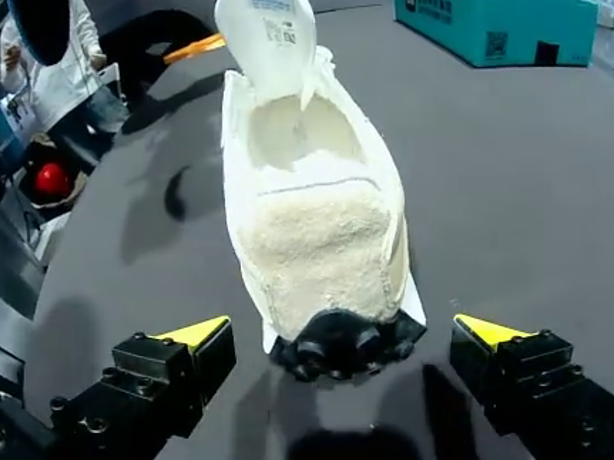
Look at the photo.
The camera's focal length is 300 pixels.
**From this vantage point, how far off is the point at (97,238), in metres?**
In this image, the depth of the point at (97,238) is roughly 0.283 metres.

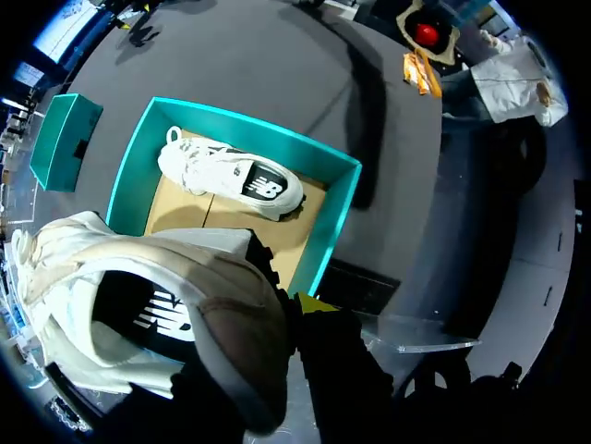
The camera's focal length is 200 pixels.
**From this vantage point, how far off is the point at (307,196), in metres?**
In this image, the depth of the point at (307,196) is roughly 0.389 metres.

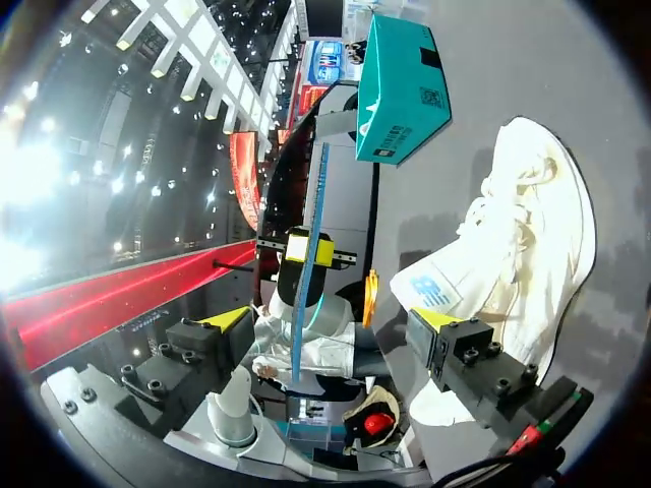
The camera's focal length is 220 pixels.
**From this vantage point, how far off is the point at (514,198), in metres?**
In this image, the depth of the point at (514,198) is roughly 0.109 metres.

